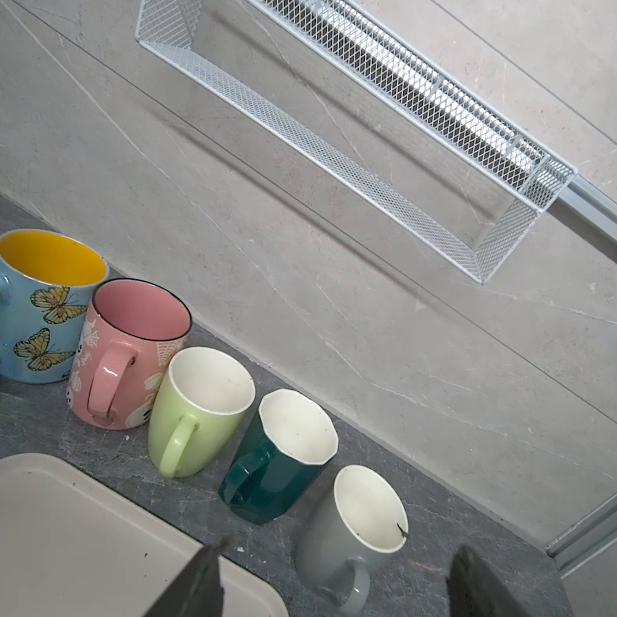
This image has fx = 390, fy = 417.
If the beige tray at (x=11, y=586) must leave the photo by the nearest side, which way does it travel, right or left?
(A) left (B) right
A
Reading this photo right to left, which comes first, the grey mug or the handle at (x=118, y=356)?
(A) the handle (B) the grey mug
B
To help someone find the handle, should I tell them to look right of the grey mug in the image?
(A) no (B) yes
A
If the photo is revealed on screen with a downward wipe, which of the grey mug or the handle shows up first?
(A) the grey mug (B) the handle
B
